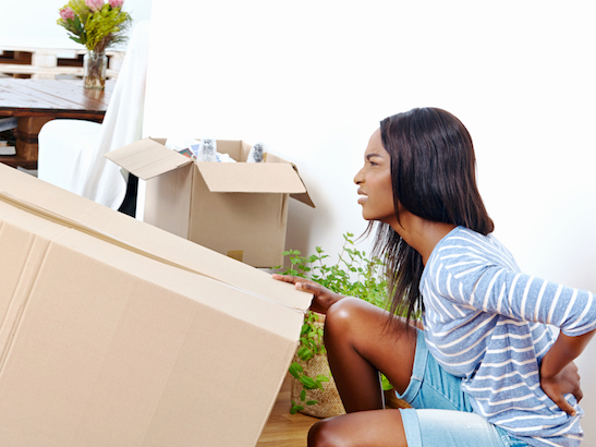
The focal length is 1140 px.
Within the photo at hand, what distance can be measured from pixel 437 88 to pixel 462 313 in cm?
89

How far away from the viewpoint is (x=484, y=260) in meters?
1.67

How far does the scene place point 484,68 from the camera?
238 centimetres

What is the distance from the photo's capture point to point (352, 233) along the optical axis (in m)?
2.75

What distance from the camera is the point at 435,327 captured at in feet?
5.78

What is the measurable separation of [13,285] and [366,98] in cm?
132

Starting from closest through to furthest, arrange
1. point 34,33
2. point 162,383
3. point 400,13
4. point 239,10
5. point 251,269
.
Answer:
1. point 162,383
2. point 251,269
3. point 400,13
4. point 239,10
5. point 34,33

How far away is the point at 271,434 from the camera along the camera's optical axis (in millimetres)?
2340

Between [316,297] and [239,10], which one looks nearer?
[316,297]

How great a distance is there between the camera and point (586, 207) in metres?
2.18

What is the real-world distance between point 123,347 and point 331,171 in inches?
52.6

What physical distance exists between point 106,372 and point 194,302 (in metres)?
0.16

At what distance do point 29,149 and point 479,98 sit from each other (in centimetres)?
268

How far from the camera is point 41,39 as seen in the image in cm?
845

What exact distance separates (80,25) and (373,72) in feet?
10.4

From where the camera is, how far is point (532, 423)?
1734 mm

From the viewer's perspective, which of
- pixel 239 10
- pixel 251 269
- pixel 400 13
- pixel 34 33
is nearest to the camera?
pixel 251 269

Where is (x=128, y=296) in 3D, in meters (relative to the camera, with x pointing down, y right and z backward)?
(0.10, -0.24, -1.56)

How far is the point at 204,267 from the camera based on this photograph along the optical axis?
1.80 metres

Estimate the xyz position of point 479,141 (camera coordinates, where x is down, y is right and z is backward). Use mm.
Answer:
(-168, 373, -2404)

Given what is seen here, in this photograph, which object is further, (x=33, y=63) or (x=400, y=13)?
(x=33, y=63)

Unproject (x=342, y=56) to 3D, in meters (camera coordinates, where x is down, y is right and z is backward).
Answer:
(-0.40, 0.11, -2.80)

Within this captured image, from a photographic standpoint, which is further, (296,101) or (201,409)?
(296,101)
